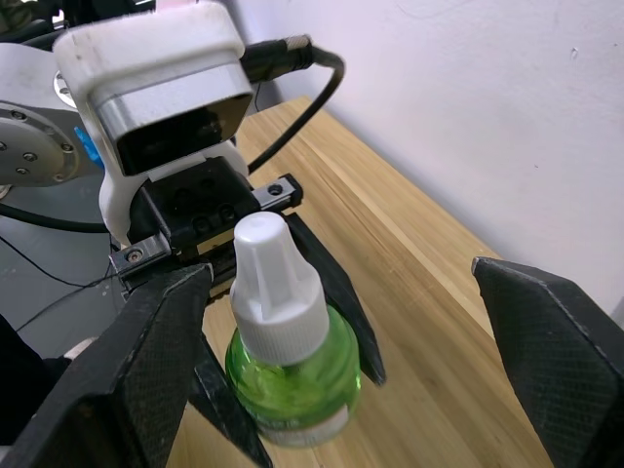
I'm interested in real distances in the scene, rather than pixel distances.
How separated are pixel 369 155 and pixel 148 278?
35.5cm

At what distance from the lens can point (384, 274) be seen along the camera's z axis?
318mm

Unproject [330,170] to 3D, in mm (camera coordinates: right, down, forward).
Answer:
(20, -70, 438)

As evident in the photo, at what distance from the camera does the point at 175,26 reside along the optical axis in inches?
3.52

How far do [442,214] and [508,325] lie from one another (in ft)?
0.932

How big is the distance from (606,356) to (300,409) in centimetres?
7.3

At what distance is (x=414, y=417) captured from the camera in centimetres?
23.6

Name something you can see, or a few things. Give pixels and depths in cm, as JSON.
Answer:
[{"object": "capped bottle", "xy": [292, 375], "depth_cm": 10.4}]

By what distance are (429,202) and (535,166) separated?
4.52 inches

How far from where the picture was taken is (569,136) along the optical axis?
23.2 centimetres

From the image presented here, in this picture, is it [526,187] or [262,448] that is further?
[526,187]

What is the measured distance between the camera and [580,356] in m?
0.064

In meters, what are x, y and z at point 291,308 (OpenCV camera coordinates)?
(-0.005, 0.019, 0.095)

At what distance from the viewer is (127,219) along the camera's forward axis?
5.71 inches

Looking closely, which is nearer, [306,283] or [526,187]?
[306,283]

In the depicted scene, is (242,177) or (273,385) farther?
(242,177)

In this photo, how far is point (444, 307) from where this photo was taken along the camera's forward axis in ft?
0.938

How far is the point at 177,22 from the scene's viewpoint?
90 millimetres
